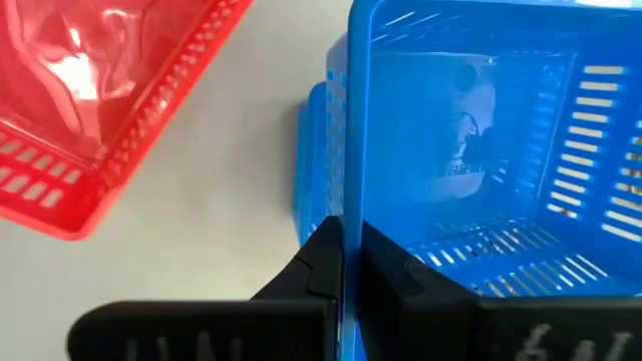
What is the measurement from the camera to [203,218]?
229 millimetres

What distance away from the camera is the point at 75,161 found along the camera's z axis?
0.186m

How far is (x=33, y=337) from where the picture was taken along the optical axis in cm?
20.9

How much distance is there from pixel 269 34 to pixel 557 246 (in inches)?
9.15

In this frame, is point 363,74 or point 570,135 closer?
point 363,74

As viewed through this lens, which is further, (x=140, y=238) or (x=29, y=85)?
(x=140, y=238)

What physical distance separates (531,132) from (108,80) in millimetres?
259

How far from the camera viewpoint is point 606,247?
0.626ft

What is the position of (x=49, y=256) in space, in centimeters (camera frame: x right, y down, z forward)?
(-16.9, 4.7, 20.0)

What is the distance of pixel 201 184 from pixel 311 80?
0.106m

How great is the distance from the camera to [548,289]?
0.586ft

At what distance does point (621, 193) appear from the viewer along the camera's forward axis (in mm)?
184

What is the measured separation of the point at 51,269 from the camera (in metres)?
0.202

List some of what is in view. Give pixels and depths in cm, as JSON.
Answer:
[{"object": "blue basket", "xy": [482, 130], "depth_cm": 19.9}]

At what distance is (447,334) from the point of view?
0.040 meters

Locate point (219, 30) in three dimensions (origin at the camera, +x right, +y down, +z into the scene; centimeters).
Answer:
(-4.8, -7.1, 15.2)

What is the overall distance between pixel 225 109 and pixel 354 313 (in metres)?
0.170

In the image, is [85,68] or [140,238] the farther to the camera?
[140,238]
